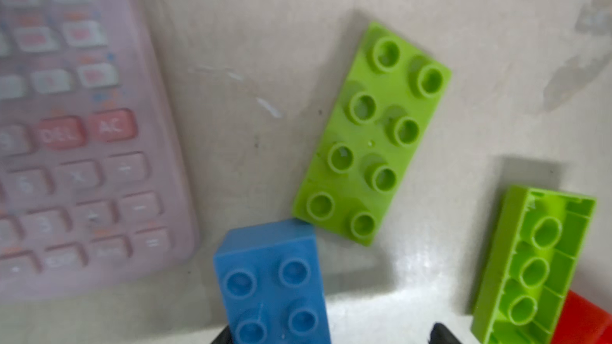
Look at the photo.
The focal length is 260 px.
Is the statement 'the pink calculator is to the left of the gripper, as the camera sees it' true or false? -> true
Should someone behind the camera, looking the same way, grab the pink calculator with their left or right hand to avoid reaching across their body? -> left
